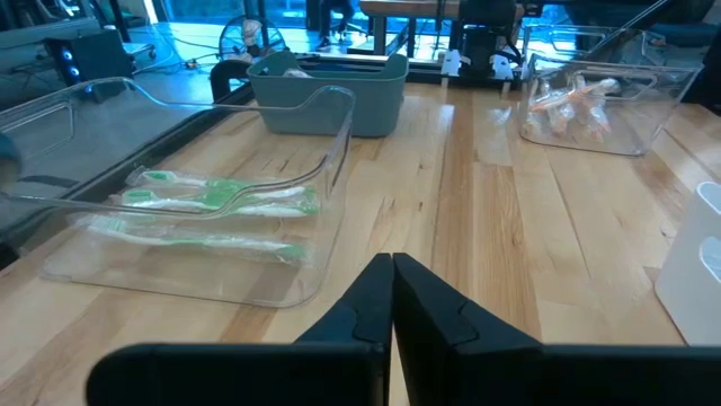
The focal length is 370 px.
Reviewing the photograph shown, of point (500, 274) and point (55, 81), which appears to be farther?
point (55, 81)

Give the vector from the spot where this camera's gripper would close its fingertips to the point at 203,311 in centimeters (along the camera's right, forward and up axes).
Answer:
(-12.1, 14.3, -5.4)

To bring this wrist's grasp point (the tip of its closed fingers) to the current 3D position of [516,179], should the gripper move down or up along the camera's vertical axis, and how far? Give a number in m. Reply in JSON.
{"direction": "up", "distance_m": 0.048}

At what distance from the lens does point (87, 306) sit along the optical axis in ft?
0.835

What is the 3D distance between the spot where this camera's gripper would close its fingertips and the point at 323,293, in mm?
167

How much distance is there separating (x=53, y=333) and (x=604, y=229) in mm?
435

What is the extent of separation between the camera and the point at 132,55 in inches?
141.30

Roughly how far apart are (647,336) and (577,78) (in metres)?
0.293

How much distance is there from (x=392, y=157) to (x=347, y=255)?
17.8 cm

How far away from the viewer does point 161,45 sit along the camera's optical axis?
154.37 inches

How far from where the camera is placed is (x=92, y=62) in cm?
318.0

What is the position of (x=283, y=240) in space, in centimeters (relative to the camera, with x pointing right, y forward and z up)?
(-6.7, 31.0, -2.9)

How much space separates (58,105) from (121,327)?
0.233m

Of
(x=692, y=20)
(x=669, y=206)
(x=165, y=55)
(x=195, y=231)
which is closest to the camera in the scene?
(x=195, y=231)

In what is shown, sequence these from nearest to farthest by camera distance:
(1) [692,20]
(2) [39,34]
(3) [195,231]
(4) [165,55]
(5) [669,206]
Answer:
(3) [195,231] → (5) [669,206] → (1) [692,20] → (2) [39,34] → (4) [165,55]

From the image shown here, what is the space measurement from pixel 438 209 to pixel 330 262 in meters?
0.122

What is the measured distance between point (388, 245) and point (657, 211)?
268 mm

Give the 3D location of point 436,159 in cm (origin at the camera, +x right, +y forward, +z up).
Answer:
(8.7, 43.3, 5.5)

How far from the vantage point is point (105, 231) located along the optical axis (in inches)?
11.87

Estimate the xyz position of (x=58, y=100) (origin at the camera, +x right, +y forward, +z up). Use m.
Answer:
(-0.281, 0.332, 0.097)

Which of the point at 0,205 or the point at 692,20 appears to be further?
the point at 692,20

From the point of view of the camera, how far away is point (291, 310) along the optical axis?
0.832 ft

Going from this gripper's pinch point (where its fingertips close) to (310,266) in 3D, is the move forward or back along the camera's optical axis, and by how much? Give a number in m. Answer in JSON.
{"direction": "forward", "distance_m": 0.178}

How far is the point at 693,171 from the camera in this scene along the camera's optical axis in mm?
409

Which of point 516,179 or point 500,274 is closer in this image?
point 500,274

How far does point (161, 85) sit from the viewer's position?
11.647 feet

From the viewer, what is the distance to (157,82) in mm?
3580
